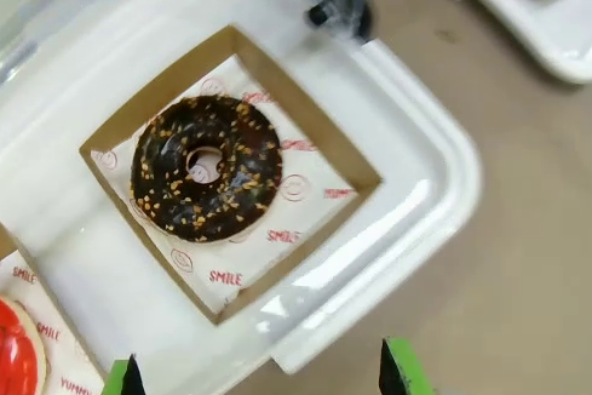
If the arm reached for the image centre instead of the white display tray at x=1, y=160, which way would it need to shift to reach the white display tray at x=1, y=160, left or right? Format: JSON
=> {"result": "left"}
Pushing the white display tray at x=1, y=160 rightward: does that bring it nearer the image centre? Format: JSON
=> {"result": "yes"}
